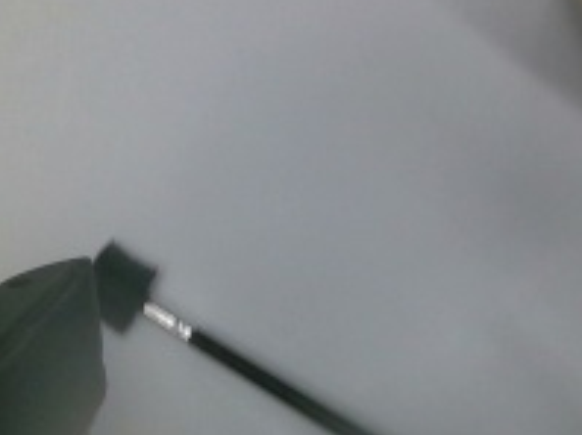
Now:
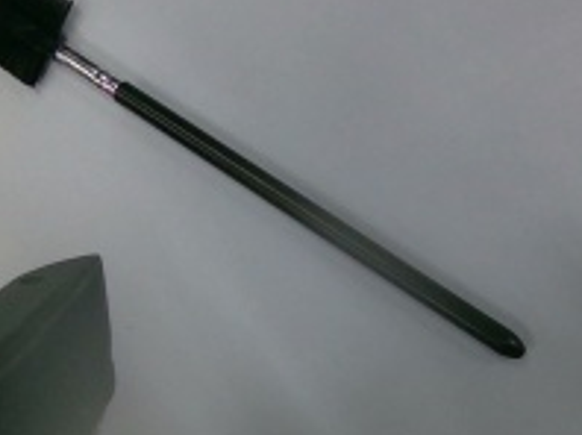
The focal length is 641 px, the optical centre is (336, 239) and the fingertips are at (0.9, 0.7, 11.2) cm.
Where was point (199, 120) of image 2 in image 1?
[257, 356]
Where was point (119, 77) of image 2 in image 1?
[192, 322]
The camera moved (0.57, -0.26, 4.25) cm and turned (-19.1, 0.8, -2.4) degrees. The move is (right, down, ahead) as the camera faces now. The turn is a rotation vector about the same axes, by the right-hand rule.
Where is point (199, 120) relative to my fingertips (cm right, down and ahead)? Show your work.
In image 1: (257, 356)
Lens distortion: small
Corrected for the turn = (257, 356) rotated by (19.1, -0.8, 2.4) degrees = (248, 137)
Parallax in x = 248 - 199 = 49 px
Pixels from centre = 248 - 336 = -88 px
Depth = (focal length × move right - pixels from centre × move ahead) / parallax = (641 × 0.57 - (-88) × 4.25) / 49 = (365.37 - (-374)) / 49 = 739.37 / 49 = 15.1 cm
Right of the camera = (x - centre x) × depth / focal length = (199 - 336) × 15.1 / 641 = -3.2 cm
Down from the camera = (y - centre y) × depth / focal length = (120 - 239) × 15.1 / 641 = -2.8 cm
From the fingertips = (right, down, depth) - fingertips = (-3.2, -2.8, 15.1) - (0.9, 0.7, 11.2) = (-4.1, -3.5, 3.9) cm
Between the fingers? no
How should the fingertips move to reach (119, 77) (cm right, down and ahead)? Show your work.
In image 1: (192, 322)
Lens distortion: small
Corrected for the turn = (192, 322) rotated by (19.1, -0.8, 2.4) degrees = (181, 99)
Parallax in x = 181 - 119 = 62 px
Pixels from centre = 181 - 336 = -155 px
Depth = (focal length × move right - pixels from centre × move ahead) / parallax = (641 × 0.57 - (-155) × 4.25) / 62 = (365.37 - (-658.75)) / 62 = 1024.12 / 62 = 16.5 cm
Right of the camera = (x - centre x) × depth / focal length = (119 - 336) × 16.5 / 641 = -5.6 cm
Down from the camera = (y - centre y) × depth / focal length = (77 - 239) × 16.5 / 641 = -4.2 cm
From the fingertips = (right, down, depth) - fingertips = (-5.6, -4.2, 16.5) - (0.9, 0.7, 11.2) = (-6.5, -4.9, 5.3) cm
Between the fingers? no
